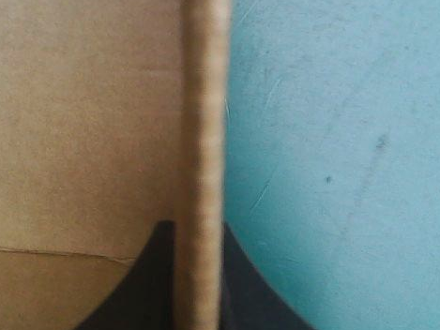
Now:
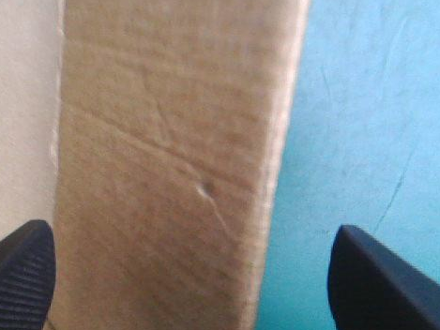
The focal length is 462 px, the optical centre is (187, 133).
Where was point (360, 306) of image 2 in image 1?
on the gripper
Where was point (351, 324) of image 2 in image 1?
on the gripper
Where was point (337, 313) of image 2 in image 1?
on the gripper
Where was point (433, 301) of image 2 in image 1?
on the gripper
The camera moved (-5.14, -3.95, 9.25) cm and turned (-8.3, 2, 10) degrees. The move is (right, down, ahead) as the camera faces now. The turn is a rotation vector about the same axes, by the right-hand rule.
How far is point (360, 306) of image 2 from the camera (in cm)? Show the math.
In image 1: it moves with the camera, so can't triangulate
Depth ≈ 10.3 cm
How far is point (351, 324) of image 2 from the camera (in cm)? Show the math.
In image 1: it moves with the camera, so can't triangulate
Depth ≈ 10.8 cm
